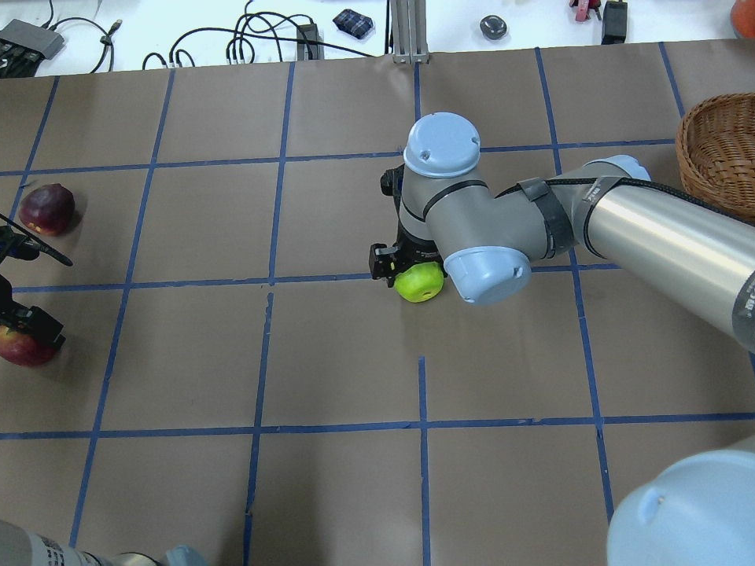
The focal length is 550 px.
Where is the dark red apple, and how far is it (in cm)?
(49, 209), 90.2 cm
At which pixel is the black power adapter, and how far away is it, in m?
(615, 13), 1.179 m
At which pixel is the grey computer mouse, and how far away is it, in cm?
(493, 27), 119.5 cm
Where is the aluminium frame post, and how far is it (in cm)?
(408, 18), 97.3 cm
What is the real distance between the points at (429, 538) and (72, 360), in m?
0.610
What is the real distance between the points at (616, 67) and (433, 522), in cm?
87.0
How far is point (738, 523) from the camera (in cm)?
19.0
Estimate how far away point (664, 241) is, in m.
0.423
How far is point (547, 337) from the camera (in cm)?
83.1
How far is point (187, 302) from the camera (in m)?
0.890
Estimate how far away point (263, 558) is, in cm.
72.3
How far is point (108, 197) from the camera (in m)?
0.986
